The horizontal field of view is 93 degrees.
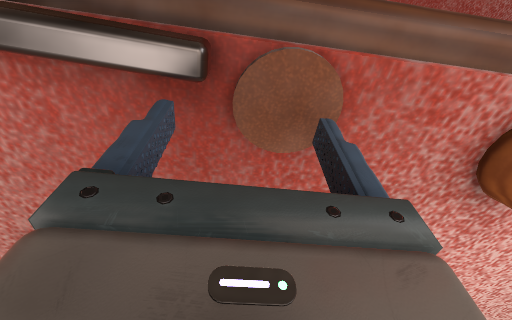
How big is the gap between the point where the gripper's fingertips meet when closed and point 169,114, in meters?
0.049

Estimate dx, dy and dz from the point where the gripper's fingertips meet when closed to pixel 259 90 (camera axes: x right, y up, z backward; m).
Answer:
(0.008, 0.024, -0.007)

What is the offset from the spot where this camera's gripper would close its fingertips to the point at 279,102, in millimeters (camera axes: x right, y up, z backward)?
(23, 17, -13)

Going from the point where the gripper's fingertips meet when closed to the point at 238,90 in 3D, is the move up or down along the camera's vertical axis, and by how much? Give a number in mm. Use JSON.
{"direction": "up", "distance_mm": 24}

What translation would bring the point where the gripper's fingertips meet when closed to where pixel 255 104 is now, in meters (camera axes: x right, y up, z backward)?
(0.005, 0.015, -0.013)

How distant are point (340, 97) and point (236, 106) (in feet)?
0.244

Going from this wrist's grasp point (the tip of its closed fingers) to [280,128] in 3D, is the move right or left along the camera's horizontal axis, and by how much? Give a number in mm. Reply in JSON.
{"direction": "right", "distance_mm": 25}

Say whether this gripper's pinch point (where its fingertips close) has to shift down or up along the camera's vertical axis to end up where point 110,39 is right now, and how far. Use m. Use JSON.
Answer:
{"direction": "up", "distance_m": 0.041}

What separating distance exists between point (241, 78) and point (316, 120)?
0.209 ft

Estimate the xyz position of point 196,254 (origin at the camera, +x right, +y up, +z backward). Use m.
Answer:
(-0.014, -0.022, -0.057)

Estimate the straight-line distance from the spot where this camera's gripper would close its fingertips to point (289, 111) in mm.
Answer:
37

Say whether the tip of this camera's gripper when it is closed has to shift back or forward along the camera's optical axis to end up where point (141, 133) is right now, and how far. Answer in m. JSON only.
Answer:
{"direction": "back", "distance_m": 0.045}

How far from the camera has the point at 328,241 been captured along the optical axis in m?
0.066

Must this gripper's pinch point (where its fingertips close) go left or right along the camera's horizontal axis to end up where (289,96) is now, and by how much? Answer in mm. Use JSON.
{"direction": "right", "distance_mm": 30}

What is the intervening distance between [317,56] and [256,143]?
77 mm

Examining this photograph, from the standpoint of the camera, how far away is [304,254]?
0.199 ft

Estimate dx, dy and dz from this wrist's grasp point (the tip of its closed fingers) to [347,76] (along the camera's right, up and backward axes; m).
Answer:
(0.070, 0.034, -0.008)

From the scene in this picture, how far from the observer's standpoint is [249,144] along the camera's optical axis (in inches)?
7.98

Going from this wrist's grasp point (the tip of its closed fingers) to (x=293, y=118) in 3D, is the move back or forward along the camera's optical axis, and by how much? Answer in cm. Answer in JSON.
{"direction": "forward", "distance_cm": 2.0}

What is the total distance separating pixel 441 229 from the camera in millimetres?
273
